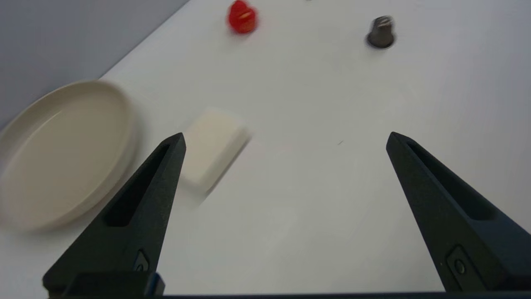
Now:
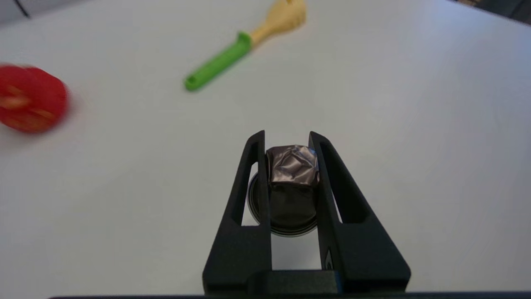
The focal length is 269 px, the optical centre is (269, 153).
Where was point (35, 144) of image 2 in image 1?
[247, 38]
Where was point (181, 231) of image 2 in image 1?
[328, 52]
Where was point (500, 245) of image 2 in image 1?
[485, 26]
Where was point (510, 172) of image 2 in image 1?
out of view
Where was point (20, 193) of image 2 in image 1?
[253, 55]
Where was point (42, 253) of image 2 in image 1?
[275, 69]
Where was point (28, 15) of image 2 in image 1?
out of view
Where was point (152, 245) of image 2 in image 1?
[317, 58]
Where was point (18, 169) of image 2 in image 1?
[246, 48]
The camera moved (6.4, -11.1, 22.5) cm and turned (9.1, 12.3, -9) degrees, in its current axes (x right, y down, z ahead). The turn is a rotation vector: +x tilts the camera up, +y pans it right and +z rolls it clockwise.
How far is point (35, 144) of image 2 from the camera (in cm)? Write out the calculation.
Same point in image 1: (247, 38)
Lens distortion: small
Without the rotation = (247, 38) rotated by (-9.1, -12.3, 9) degrees = (205, 76)
Parallax in x = 205 − 35 = 170 px
Pixels from centre = 205 − 269 = -64 px
Depth = (focal length × move right − pixels from centre × move ahead) ÷ parallax = (269 × 6.4 − (-64) × 22.5) ÷ 170 = (1721.6 − (-1440)) ÷ 170 = 3161.6 ÷ 170 = 18.6 cm
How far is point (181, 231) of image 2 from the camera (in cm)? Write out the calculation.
Same point in image 1: (328, 52)
Lens distortion: small
Without the rotation = (328, 52) rotated by (-9.1, -12.3, 9) degrees = (279, 106)
Parallax in y = 106 − 231 = -125 px
Pixels from centre = 106 − 153 = -47 px
Depth = (focal length × move down − pixels from centre × move ahead) ÷ parallax = (269 × (-11.1) − (-47) × 22.5) ÷ (-125) = (-2985.9 − (-1057.5)) ÷ (-125) = -1928.4 ÷ (-125) = 15.4 cm
